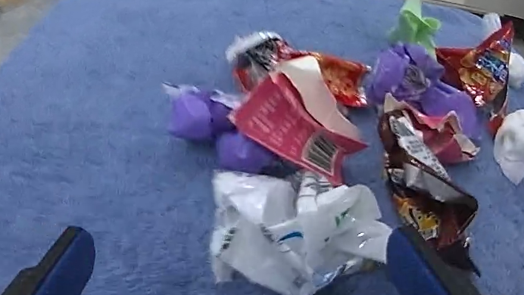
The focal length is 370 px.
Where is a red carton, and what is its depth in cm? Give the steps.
Location: (295, 127)
Edges: (281, 158), (327, 85)
Apparent size = √((327 − 281)² + (158 − 85)²) = 86 px
True size ≈ 4.6 cm
Distance from the camera = focal length × true size / apparent size = 370 × 4.6 / 86 = 19.8 cm
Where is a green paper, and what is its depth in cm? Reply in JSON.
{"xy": [414, 20], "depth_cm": 28.3}
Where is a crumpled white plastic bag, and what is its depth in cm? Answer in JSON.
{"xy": [295, 229], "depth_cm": 14.2}
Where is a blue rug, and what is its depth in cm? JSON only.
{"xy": [104, 92], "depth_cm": 26.0}
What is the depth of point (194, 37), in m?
0.325
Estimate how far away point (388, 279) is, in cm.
16.1
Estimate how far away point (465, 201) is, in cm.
14.8
